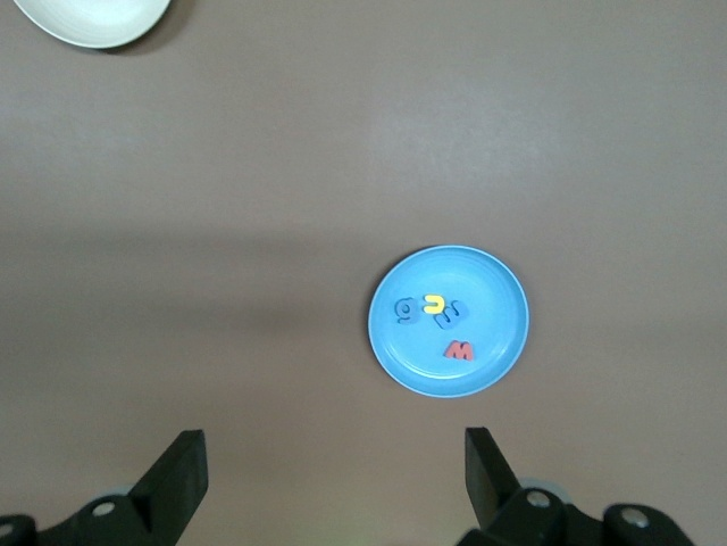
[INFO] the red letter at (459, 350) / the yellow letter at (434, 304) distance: 7 cm
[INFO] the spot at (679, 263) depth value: 55 cm
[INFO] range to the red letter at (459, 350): 57 cm
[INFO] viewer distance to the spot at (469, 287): 55 cm
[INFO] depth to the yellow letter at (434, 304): 55 cm
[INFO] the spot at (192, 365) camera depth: 58 cm
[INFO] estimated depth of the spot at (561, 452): 60 cm
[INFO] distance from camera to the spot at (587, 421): 59 cm
